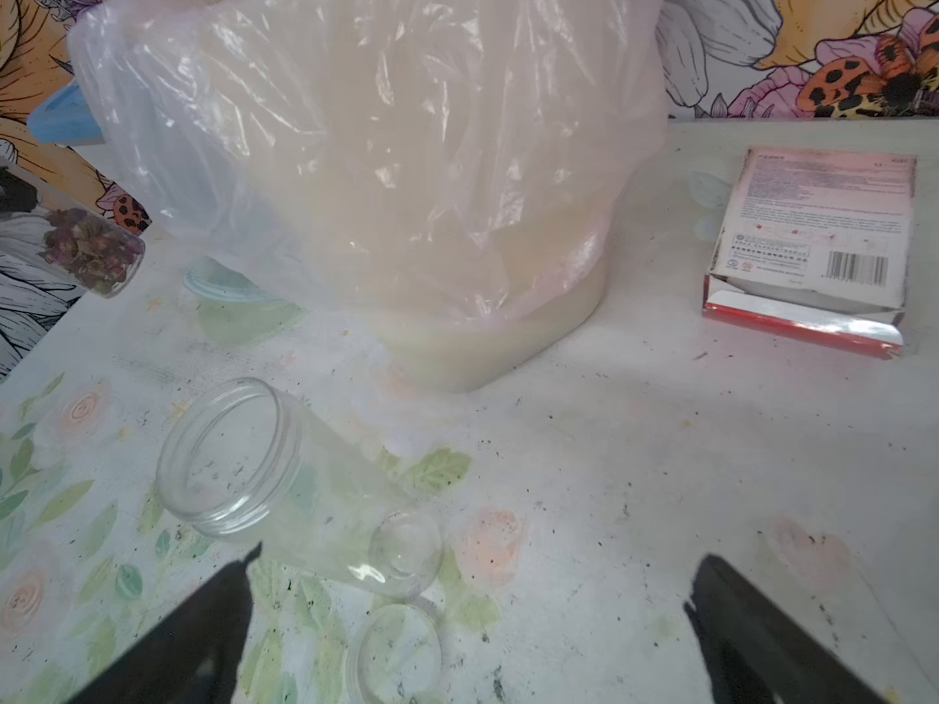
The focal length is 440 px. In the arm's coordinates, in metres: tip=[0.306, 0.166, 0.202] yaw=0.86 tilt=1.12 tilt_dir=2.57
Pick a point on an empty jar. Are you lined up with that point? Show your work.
Empty jar: at (273, 482)
Going straight down, the gripper lands at: (568, 640)
Offset right in the image ≈ -0.080 m
Offset up in the image ≈ 0.035 m
Image right, in the arm's axes = (cos(yaw), sin(yaw)) = (cos(0.86), sin(0.86)) = (0.652, 0.758)
Image up, in the arm's axes = (-sin(yaw), cos(yaw)) = (-0.758, 0.652)
Move = offset right × image right + offset up × image up = -0.080 × (0.652, 0.758) + 0.035 × (-0.758, 0.652) = (-0.079, -0.038) m
Goal = tip + move = (0.306, 0.166) + (-0.079, -0.038) = (0.227, 0.128) m
Distance to move = √((-0.079)² + (-0.038)²) = 0.088 m
Lined up (within 0.02 m)? 0.088 ≥ 0.02, so no
